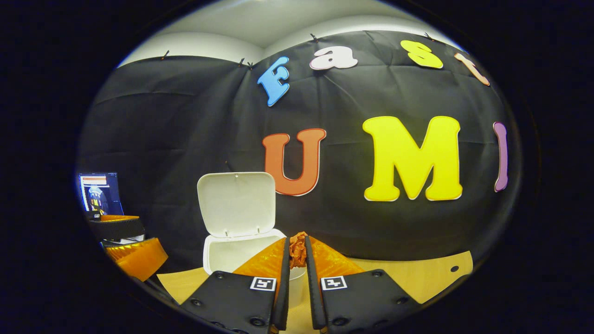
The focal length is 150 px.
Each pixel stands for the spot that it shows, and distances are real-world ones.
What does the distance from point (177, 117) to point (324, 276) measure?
3.577ft

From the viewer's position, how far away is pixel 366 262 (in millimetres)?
493

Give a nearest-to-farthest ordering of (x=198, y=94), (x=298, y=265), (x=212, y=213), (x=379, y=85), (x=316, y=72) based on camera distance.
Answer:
(x=298, y=265) < (x=212, y=213) < (x=379, y=85) < (x=316, y=72) < (x=198, y=94)

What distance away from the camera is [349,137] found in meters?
0.513

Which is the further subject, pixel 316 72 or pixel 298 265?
pixel 316 72

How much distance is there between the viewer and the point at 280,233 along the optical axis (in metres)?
0.381

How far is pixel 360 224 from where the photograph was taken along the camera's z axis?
490mm

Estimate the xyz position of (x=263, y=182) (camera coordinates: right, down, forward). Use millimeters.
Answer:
(-88, 32, 360)

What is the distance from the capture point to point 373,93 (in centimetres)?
45.4

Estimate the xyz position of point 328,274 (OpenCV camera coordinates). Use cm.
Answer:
(1.9, 7.3, 7.1)

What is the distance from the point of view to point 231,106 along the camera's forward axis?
2.783 feet

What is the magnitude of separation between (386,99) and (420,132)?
0.613ft

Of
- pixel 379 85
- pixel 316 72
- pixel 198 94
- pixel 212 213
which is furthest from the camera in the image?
pixel 198 94

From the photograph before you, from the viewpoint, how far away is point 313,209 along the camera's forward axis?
58.9cm

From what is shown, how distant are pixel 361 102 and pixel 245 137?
2.172 ft

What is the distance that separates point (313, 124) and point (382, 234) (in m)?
0.579

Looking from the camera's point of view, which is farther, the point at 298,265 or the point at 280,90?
the point at 280,90

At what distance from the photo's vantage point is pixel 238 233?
1.116ft

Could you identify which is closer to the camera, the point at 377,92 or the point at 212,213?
the point at 212,213

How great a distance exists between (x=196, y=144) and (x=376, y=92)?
0.888m

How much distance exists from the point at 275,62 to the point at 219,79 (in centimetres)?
43.5

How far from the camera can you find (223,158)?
773 millimetres

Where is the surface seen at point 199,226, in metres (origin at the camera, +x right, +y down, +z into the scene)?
(-0.548, 0.343, 0.632)
